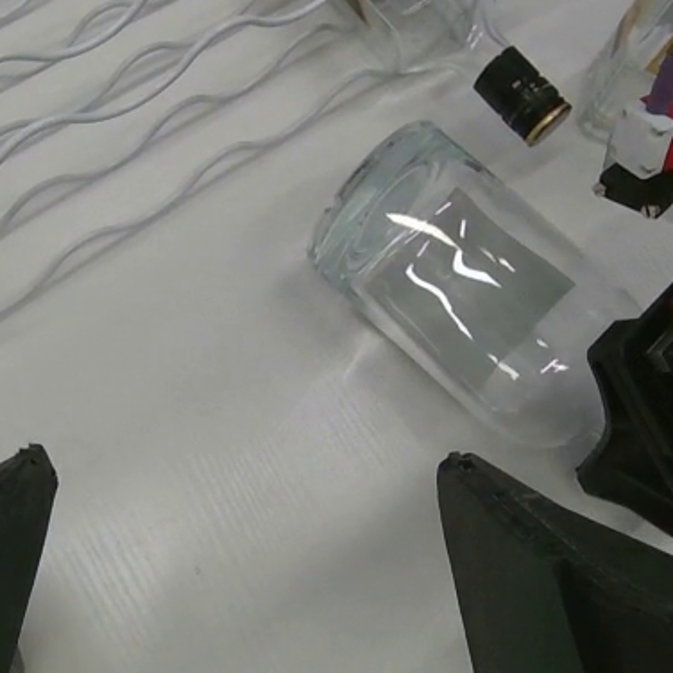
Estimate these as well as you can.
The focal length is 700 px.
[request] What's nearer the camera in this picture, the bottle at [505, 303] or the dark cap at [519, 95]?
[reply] the bottle
